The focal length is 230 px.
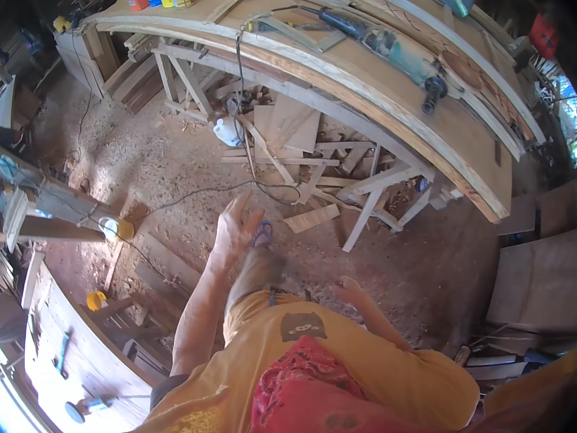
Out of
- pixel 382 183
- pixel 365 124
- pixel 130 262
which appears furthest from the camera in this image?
pixel 130 262

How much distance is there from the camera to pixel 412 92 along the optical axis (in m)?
0.485

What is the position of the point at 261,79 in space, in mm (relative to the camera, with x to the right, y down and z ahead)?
(-101, -541, 770)

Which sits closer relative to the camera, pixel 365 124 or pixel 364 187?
pixel 365 124

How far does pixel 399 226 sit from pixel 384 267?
0.314 meters

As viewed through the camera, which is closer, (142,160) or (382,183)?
(382,183)

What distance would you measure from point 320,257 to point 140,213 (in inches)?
49.32

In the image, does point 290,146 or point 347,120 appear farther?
point 290,146

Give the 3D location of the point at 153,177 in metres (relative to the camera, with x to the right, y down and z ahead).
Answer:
(-0.926, -0.274, 1.346)

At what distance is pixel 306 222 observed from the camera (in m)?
1.377

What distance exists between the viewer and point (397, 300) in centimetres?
136.0

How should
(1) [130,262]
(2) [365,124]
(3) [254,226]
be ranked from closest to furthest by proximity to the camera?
(3) [254,226]
(2) [365,124]
(1) [130,262]

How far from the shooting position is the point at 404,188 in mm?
1475

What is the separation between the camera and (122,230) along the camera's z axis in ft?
3.867

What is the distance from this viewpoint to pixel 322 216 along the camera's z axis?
1407 mm

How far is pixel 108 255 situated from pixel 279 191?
1.400 m

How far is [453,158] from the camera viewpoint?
1.575 feet

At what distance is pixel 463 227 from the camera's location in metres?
1.550

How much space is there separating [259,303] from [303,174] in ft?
3.277

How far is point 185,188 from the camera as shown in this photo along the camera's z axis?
4.450ft

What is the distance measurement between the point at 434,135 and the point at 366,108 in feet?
0.656

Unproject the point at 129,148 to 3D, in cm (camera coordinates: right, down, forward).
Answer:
(-123.3, -53.1, 138.6)

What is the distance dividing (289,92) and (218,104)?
37.41 inches
